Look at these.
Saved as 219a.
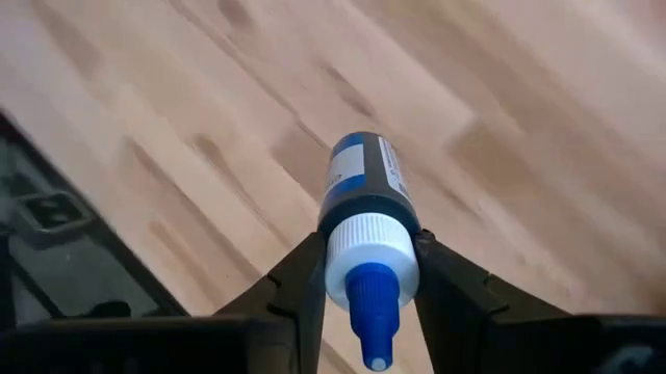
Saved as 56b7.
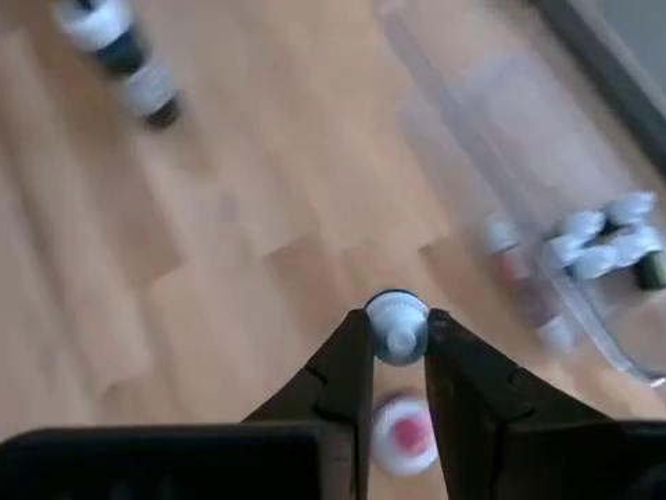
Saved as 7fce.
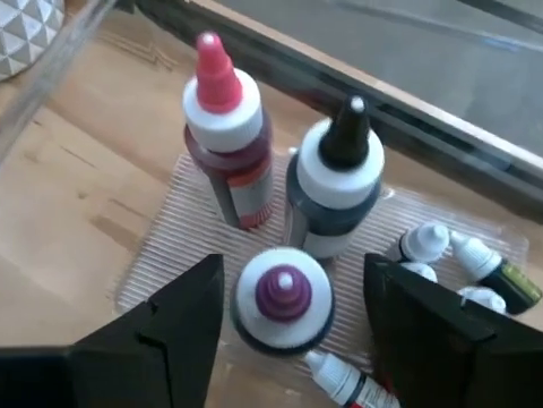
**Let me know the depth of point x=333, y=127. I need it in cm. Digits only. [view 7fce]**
10.6

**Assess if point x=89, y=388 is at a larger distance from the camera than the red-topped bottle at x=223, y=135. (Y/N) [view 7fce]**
N

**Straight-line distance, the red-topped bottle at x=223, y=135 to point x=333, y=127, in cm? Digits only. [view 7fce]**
3.8

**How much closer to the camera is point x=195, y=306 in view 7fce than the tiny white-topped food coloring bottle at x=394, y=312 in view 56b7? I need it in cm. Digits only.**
2.9

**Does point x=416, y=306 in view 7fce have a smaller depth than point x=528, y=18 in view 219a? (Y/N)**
Y

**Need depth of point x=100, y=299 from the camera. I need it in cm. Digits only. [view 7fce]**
19.7

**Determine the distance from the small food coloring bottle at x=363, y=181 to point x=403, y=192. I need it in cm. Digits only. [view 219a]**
1.4

